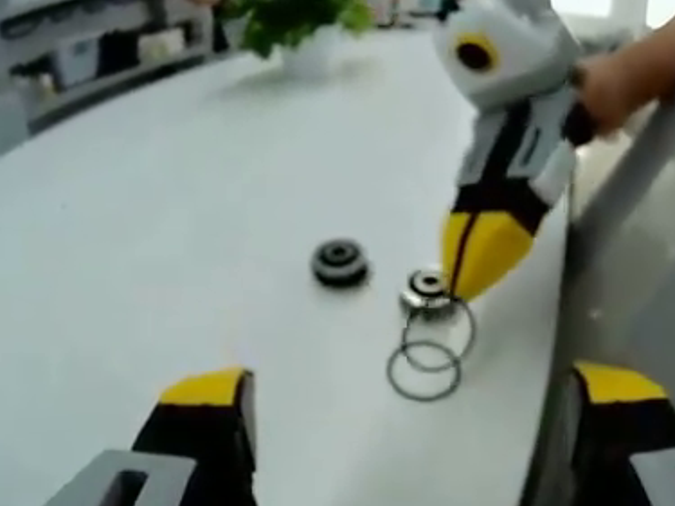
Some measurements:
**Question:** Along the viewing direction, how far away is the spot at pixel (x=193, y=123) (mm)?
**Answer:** 649 millimeters.

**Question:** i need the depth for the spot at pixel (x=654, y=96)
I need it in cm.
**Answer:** 20.3 centimeters.

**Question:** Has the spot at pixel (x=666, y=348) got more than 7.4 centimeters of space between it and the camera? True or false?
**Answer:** True.

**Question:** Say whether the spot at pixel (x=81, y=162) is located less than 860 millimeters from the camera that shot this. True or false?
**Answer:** True.

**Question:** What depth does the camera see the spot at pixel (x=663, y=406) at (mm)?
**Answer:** 64 millimeters.

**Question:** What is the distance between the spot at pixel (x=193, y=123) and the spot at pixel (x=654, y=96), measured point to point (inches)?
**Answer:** 27.3 inches.

